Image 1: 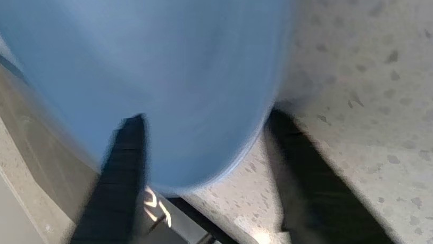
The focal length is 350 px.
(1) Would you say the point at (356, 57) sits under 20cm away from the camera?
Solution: yep
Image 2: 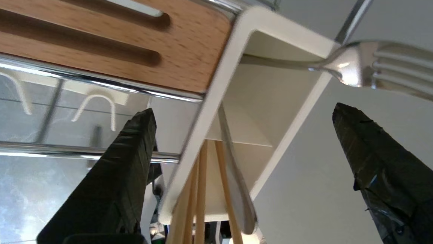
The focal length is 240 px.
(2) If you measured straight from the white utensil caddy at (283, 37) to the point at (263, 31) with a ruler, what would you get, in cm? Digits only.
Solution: 1.3
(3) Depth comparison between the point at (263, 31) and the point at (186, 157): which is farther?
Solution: point at (186, 157)
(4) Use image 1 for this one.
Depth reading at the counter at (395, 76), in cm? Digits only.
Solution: 10.2
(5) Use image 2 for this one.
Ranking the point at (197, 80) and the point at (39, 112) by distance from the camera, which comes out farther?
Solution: point at (39, 112)
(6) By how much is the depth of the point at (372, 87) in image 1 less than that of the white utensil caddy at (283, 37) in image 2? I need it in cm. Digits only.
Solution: 2.2
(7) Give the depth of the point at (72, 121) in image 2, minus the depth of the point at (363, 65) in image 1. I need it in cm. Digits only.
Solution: 57.8
